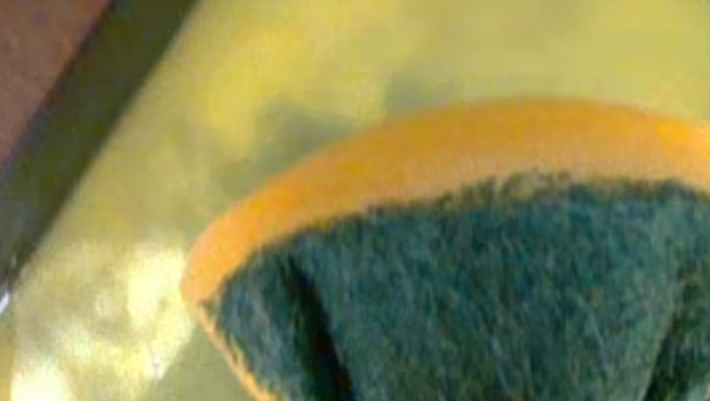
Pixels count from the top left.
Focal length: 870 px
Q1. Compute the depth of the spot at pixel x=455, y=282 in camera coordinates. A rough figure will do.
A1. About 7 cm from the camera.

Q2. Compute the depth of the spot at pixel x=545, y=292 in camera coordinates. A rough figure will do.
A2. About 7 cm from the camera.

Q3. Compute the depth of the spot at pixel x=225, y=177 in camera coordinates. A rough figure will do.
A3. About 23 cm from the camera.

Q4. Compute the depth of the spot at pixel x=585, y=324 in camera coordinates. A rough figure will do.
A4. About 7 cm from the camera.

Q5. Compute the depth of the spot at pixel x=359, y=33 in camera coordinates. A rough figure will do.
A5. About 23 cm from the camera.

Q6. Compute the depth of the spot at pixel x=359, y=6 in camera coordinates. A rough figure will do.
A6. About 22 cm from the camera.

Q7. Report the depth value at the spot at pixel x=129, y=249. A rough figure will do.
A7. The camera is 23 cm from the spot at pixel x=129, y=249.

